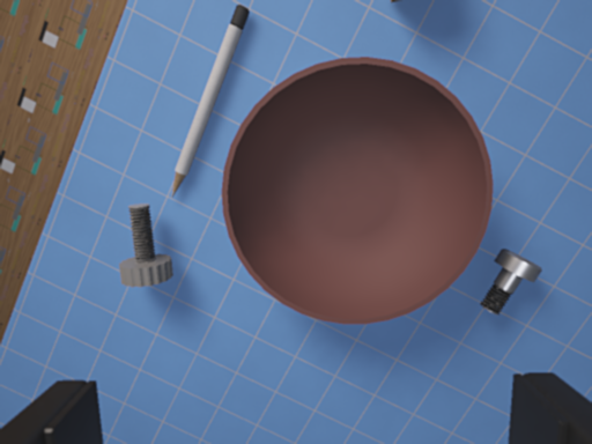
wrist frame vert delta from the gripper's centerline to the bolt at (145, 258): up 9 mm
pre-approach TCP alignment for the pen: left 49 mm, then up 99 mm
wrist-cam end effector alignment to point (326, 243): right 15 mm, then up 15 mm
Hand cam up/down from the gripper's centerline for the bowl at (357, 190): up
